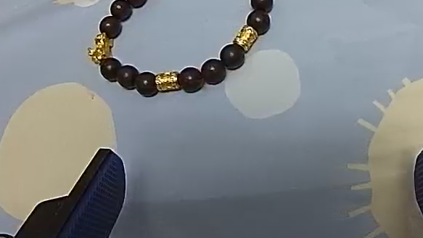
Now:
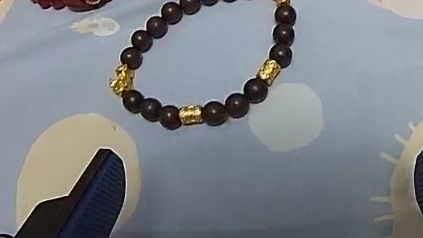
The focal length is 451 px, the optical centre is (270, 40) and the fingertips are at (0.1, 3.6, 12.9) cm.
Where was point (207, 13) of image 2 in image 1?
out of view
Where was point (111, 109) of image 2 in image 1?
[89, 77]
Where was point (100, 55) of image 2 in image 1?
[80, 25]
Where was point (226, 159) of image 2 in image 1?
[202, 126]
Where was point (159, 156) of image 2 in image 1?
[135, 124]
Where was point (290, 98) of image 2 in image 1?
[267, 64]
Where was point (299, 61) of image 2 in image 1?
[277, 28]
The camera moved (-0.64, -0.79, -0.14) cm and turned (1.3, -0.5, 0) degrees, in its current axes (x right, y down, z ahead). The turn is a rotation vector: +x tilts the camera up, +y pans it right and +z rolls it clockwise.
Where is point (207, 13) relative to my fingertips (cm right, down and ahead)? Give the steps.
Match in image 1: out of view, so can't triangulate
Depth by eye ≈ 17.3 cm
Right of the camera = (x - centre x) × depth / focal length = (207 - 270) × 17.3 / 451 = -2.4 cm
Down from the camera = (y - centre y) × depth / focal length = (13 - 40) × 17.3 / 451 = -1.0 cm
Offset = (right, down, depth) - fingertips = (-2.4, -1.0, 17.3) - (0.1, 3.6, 12.9) = (-2.5, -4.6, 4.4) cm
Between the fingers? no
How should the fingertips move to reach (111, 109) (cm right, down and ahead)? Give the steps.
Match in image 1: (89, 77)
Lens distortion: large, but it mostly cancels out here
With the camera's turn undone = (89, 77) rotated by (-1.3, 0.5, 0) degrees = (93, 87)
Disparity in y = 87 - 109 = -22 px
Pixels from centre = 87 - 40 = 47 px
Depth = (focal length × move down - pixels from centre × move ahead) / disparity = (451 × (-0.79) - 47 × (-0.14)) / (-22) = (-356.29 - (-6.58)) / (-22) = -349.71 / (-22) = 15.9 cm
Right of the camera ≈ -5.9 cm
Down from the camera ≈ 2.6 cm
Offset = (right, down, depth) - fingertips = (-5.9, 2.6, 15.9) - (0.1, 3.6, 12.9) = (-6.0, -1.0, 3.0) cm
Between the fingers? no
